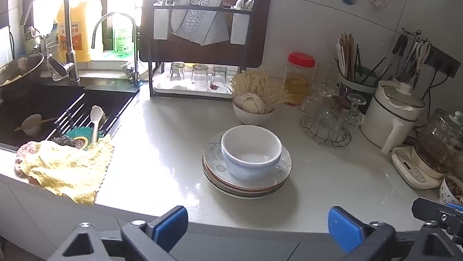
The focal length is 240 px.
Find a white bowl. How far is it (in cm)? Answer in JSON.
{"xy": [251, 150], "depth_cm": 52.9}
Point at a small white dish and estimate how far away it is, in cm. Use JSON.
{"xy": [213, 155], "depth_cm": 50.6}
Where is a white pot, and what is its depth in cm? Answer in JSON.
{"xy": [389, 119], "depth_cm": 67.0}
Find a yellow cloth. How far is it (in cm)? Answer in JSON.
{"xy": [73, 172], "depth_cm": 42.6}
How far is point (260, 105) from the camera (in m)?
0.61
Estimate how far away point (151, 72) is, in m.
0.66
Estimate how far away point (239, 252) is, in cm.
51.3
